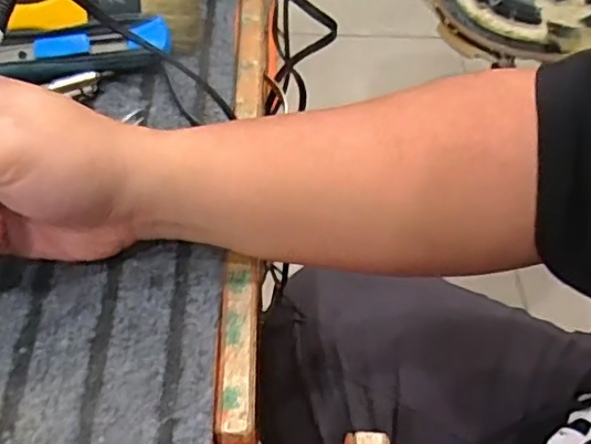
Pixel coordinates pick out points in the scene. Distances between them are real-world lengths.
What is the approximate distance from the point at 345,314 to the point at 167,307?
225 millimetres

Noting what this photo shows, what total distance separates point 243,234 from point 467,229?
0.115 meters

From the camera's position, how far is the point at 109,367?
313mm

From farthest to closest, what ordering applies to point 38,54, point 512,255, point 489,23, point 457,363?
1. point 489,23
2. point 457,363
3. point 38,54
4. point 512,255

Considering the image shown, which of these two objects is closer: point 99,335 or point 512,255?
point 99,335

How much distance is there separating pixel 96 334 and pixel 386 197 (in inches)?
6.21

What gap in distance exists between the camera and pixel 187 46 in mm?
440

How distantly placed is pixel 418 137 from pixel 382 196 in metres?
0.037

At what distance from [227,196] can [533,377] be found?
0.955 ft

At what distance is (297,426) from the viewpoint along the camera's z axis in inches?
20.35

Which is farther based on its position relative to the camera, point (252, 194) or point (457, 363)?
point (457, 363)

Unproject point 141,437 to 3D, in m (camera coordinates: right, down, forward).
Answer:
(-0.068, 0.096, 0.294)

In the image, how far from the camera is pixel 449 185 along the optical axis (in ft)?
1.066

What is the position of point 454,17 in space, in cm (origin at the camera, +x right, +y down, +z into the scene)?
(25.6, -33.1, 103.0)

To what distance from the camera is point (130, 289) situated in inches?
13.30

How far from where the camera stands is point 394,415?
1.565ft

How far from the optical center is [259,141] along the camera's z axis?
1.028 feet

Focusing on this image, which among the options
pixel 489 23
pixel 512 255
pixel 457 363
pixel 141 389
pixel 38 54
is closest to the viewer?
pixel 141 389

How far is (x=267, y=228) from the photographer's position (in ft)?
1.073

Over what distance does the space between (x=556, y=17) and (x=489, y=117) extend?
0.789 m

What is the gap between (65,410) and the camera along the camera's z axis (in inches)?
11.79

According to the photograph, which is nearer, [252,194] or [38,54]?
[252,194]

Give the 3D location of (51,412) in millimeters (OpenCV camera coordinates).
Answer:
(-110, 86, 298)
